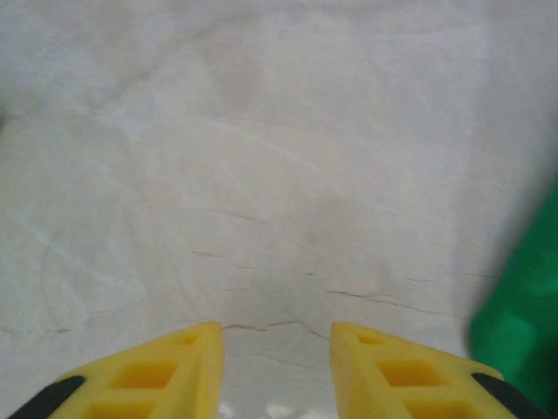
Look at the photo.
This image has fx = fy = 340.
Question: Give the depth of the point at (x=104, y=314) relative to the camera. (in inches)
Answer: around 5.2 inches

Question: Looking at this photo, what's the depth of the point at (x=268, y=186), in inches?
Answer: around 5.0 inches

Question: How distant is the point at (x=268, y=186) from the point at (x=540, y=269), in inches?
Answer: around 3.7 inches

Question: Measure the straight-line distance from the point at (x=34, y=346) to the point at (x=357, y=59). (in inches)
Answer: around 6.6 inches

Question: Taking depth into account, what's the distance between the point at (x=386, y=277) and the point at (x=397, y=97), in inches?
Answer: around 2.6 inches

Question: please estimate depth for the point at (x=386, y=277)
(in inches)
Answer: around 4.8 inches

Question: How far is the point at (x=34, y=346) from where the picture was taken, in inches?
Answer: around 5.3 inches

